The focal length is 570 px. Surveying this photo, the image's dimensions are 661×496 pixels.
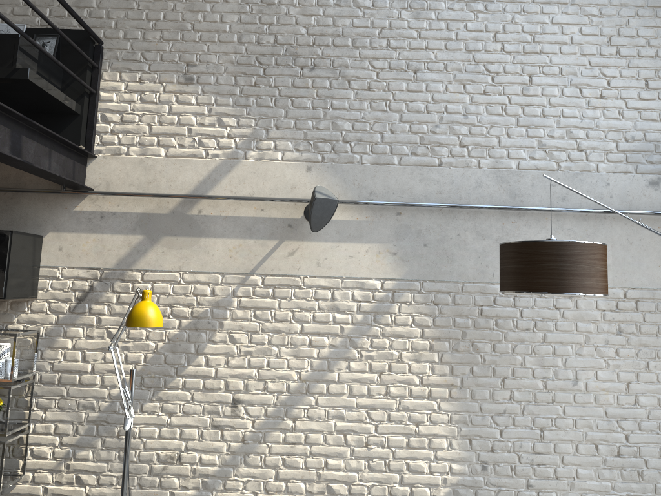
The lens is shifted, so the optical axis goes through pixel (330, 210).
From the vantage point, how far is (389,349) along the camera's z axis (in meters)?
3.80

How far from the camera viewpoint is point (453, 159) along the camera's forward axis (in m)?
3.98

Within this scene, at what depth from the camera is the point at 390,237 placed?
12.8ft

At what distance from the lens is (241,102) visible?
4022 mm

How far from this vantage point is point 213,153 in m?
3.98

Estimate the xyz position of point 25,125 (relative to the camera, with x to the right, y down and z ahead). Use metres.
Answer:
(-1.69, -0.47, 3.16)

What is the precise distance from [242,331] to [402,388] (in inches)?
44.3

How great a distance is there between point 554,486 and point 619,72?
9.35 ft

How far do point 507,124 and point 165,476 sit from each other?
3.29 m

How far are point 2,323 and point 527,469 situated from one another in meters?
3.59

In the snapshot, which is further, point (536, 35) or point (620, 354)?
point (536, 35)

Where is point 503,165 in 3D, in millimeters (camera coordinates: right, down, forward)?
(1202, -318, 3961)

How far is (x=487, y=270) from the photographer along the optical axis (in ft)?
12.7

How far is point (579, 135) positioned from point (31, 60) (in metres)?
3.64

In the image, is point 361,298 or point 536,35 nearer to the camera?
point 361,298

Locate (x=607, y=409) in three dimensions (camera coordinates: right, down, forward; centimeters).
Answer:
(182, 131, 375)

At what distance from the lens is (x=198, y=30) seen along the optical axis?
13.4 feet

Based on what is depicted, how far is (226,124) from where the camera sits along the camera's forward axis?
3999 millimetres

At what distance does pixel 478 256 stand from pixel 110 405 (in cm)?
264

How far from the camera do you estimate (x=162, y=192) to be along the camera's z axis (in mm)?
3937
